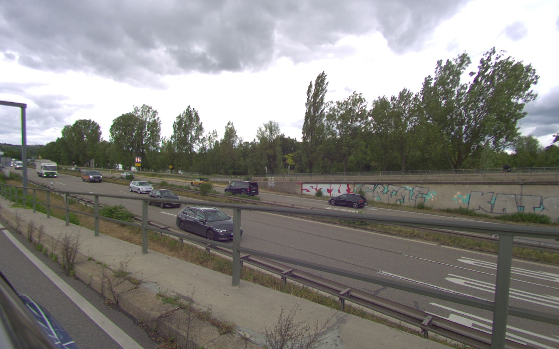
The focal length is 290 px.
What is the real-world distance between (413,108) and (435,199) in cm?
1174

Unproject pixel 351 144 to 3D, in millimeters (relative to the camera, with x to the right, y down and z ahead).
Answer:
(11307, -4136, 42768)

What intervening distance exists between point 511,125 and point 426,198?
17.5 m

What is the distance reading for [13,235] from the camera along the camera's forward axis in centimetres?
782

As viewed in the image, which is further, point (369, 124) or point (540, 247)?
point (369, 124)

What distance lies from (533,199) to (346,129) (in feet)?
76.4

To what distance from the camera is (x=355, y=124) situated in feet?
146

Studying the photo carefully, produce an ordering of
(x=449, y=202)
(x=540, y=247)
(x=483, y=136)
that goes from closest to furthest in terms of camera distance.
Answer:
1. (x=540, y=247)
2. (x=449, y=202)
3. (x=483, y=136)

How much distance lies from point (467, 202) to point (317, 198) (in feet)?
53.8

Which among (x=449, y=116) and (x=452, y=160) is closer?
(x=449, y=116)

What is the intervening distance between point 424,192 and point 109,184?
47251 mm

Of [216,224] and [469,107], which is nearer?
[216,224]

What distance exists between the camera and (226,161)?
77.4 meters

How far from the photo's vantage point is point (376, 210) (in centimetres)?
2978

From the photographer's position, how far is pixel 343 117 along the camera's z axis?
143 ft

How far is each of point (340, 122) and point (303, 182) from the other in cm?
1123

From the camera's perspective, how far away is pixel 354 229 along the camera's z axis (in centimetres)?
1948

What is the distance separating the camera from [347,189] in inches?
1447

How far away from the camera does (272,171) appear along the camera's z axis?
214 feet

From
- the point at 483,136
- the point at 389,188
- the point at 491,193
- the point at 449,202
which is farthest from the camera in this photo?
the point at 483,136

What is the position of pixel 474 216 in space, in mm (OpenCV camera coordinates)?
(18673, 3952, 27174)

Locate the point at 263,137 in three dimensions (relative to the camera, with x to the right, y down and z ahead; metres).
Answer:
(-2.69, -7.73, 64.02)

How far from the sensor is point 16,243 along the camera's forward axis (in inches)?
270
